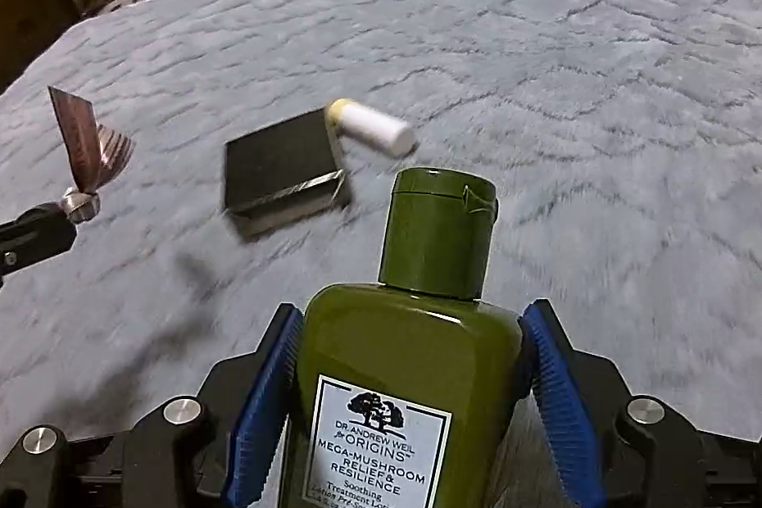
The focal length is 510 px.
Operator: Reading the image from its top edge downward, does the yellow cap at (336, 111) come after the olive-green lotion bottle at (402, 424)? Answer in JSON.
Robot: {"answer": "no"}
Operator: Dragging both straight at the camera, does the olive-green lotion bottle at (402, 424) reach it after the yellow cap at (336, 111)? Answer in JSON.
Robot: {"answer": "no"}
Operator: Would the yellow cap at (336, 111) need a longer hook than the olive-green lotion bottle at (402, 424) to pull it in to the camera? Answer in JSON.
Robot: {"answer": "yes"}
